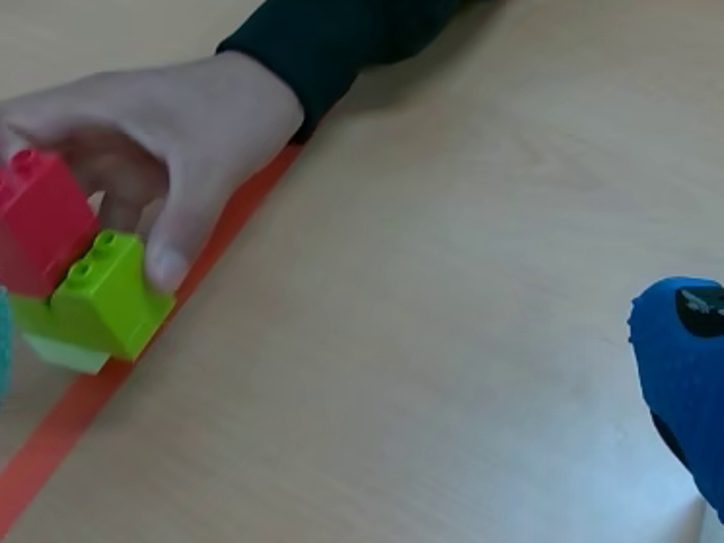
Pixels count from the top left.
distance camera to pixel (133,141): 32 cm
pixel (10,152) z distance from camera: 30 cm
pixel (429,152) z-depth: 42 cm
